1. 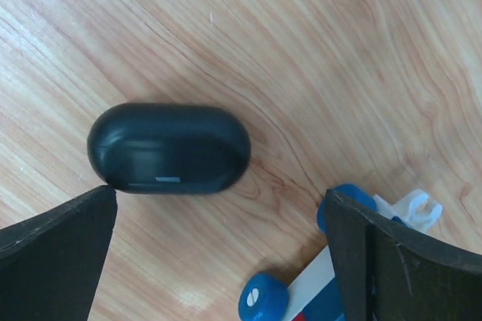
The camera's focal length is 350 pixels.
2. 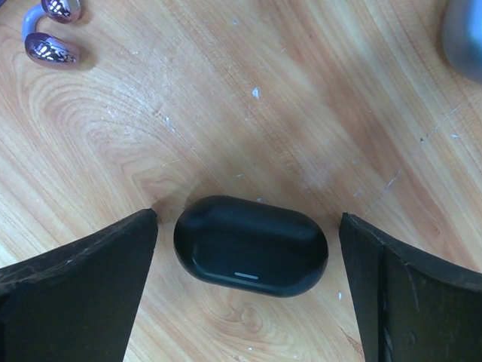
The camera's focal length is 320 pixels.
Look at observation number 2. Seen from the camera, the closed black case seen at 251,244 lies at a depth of 130 millimeters.
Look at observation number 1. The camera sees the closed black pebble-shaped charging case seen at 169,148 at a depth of 140 millimeters.
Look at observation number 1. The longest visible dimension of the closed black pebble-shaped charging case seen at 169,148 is 67 millimeters.
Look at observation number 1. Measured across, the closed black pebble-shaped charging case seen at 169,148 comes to 37 millimeters.
